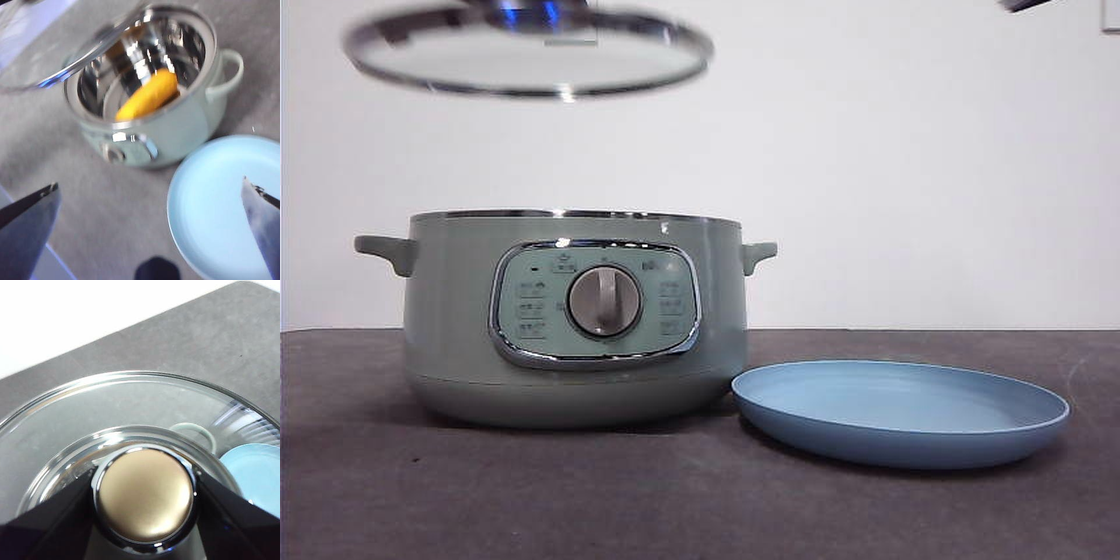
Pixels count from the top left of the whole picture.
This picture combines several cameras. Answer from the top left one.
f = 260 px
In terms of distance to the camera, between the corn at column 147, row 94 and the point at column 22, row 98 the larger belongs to the point at column 22, row 98.
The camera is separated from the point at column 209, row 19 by fifty-eight centimetres.
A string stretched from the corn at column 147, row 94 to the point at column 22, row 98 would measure thirty-nine centimetres.
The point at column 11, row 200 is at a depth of fifty-one centimetres.
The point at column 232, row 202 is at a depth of thirty-six centimetres.
